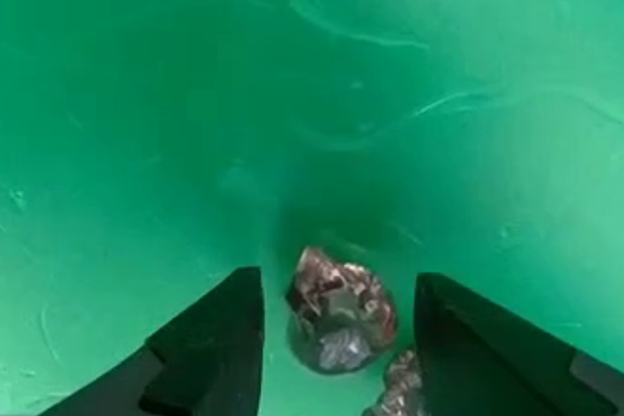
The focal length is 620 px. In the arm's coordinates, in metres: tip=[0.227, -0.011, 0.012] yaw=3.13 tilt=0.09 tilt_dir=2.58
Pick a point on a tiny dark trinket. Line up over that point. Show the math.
Tiny dark trinket: at (339, 309)
Spot straight below the gripper: (342, 296)
Offset right in the image ≈ -0.001 m
Offset up in the image ≈ 0.000 m
Image right, in the arm's axes = (cos(yaw), sin(yaw)) = (cos(3.13), sin(3.13)) = (-1.000, 0.012)
Image up, in the arm's axes = (-sin(yaw), cos(yaw)) = (-0.012, -1.000)
Move = offset right × image right + offset up × image up = -0.001 × (-1.000, 0.012) + 0.000 × (-0.012, -1.000) = (0.001, 0.000) m
Goal = tip + move = (0.227, -0.011) + (0.001, 0.000) = (0.228, -0.011) m
Length of the move = √(0.001² + 0.000²) = 0.001 m
Lined up before the move (within 0.02 m)? 0.001 < 0.02, so yes
